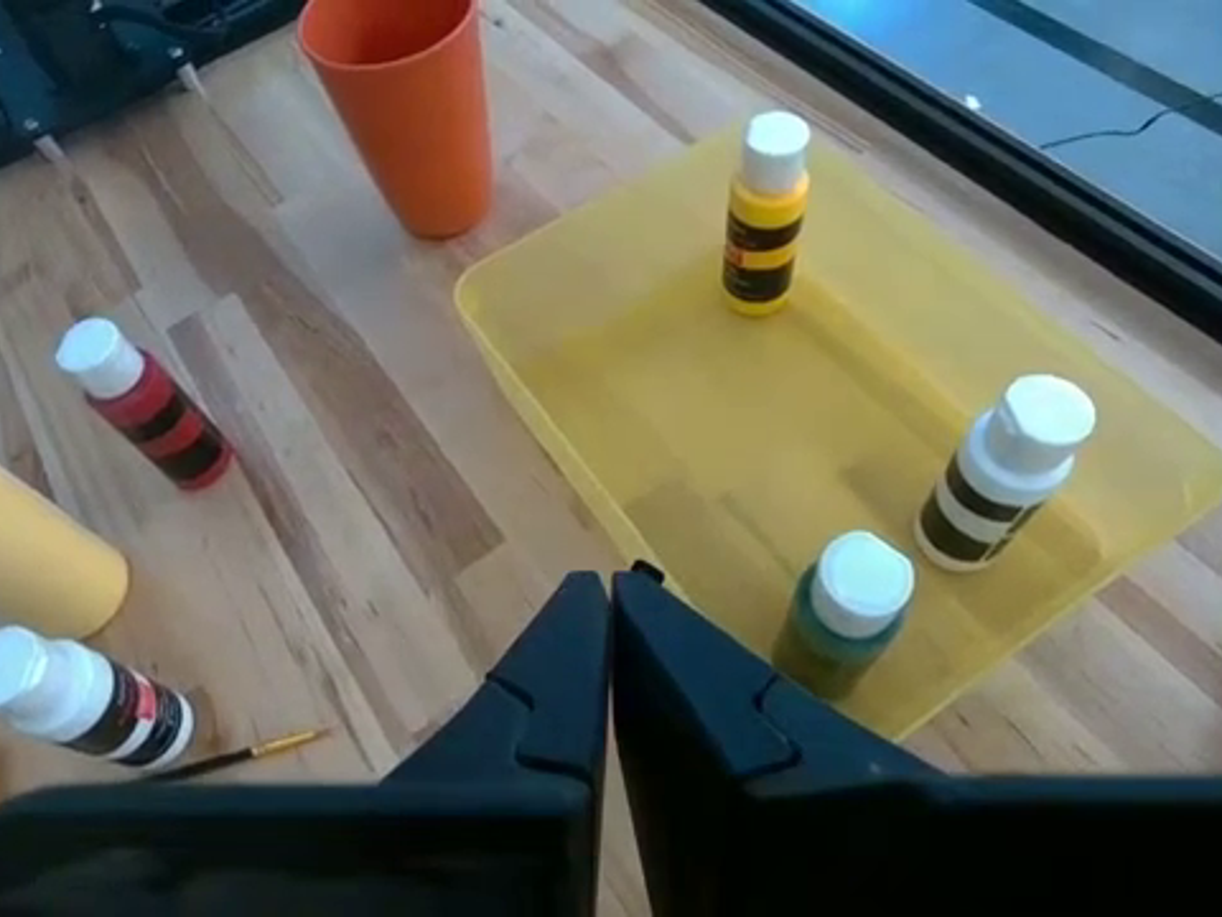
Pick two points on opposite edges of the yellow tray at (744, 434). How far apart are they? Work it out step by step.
Physical size ~ 26.7 cm
Edges: (564, 219), (1061, 612)
Apparent size = sqrt((1061 - 564)**2 + (612 - 219)**2) = 634 px
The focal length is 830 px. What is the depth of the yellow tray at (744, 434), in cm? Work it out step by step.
Distance from the camera = focal length * physical size / apparent size = 830 * 26.7 / 634 = 35.0 cm
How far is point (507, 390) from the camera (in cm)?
38.7
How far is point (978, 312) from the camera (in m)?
0.346
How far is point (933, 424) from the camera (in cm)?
37.5
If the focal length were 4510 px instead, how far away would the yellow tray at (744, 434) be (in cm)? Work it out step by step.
Distance from the camera = focal length * physical size / apparent size = 4510 * 26.7 / 634 = 189.9 cm
